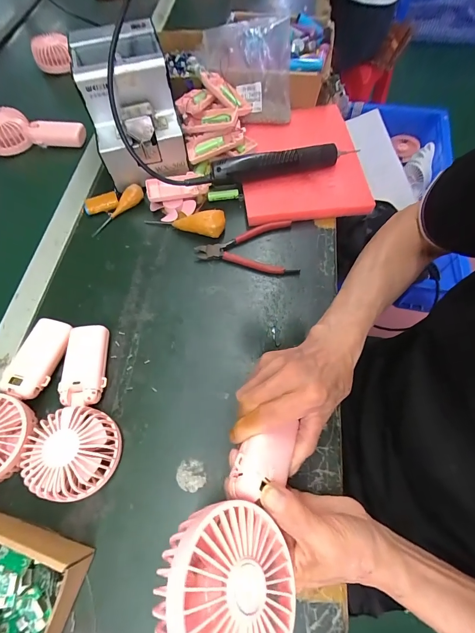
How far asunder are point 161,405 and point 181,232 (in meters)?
0.26

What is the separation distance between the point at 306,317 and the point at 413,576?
10.39 inches

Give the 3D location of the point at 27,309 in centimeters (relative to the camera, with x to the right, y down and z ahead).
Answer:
(-29.1, -1.0, 42.8)

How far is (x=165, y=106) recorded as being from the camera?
1.505 feet

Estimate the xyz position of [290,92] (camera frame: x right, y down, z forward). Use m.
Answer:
(0.088, -0.373, 0.513)

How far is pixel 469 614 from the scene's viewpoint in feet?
0.76

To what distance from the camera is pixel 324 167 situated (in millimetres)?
481

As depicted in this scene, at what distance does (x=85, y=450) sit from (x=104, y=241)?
0.30 meters

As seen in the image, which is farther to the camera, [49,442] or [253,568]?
[49,442]

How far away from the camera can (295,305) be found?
41.3cm

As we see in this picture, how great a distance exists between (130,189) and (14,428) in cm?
35.4

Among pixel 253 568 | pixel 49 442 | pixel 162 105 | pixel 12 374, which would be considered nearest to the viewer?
pixel 253 568

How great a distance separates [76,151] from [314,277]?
492mm

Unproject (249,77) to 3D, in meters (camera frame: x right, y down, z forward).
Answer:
(0.021, -0.416, 0.536)

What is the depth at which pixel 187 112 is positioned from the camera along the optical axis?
0.49 metres

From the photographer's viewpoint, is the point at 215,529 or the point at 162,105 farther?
the point at 162,105

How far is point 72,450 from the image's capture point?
0.30m

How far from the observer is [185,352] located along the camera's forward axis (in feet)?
1.29

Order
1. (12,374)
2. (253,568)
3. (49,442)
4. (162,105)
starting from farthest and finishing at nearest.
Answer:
(162,105), (12,374), (49,442), (253,568)

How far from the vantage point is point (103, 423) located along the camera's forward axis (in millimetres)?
325

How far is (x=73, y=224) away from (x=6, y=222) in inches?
18.26

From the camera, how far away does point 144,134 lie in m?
0.44

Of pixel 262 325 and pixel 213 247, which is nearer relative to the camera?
pixel 262 325
